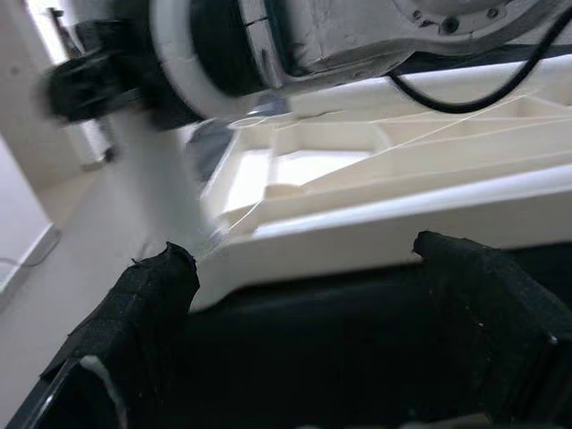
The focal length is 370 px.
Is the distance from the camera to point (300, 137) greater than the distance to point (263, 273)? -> Yes.
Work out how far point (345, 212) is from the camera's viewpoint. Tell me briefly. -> Measured from the camera, point (345, 212) is 23.0 cm away.
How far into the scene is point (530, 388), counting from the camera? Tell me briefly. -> The distance between the lens and point (530, 388) is 6.3 cm.
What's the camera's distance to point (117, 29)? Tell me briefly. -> The camera sees point (117, 29) at a depth of 13.4 cm.
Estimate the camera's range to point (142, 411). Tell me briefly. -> The distance from the camera to point (142, 411) is 7.0 cm.
